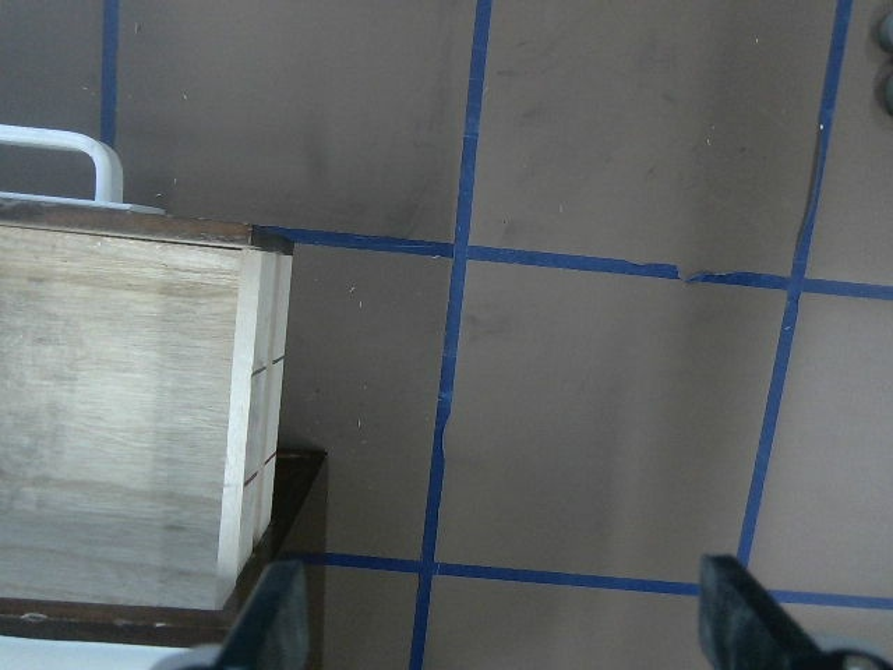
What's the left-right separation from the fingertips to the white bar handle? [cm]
19.9 left

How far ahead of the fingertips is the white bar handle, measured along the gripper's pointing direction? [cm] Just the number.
14.4

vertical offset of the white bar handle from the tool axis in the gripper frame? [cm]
13.3 up

